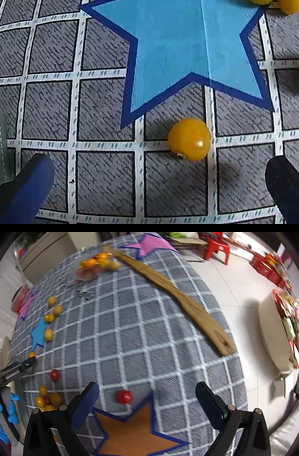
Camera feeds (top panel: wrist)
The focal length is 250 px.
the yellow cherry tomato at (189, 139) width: 0.022 m
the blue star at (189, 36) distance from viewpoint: 0.153 m
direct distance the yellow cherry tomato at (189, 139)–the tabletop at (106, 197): 0.058 m
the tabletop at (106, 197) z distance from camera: 0.129 m
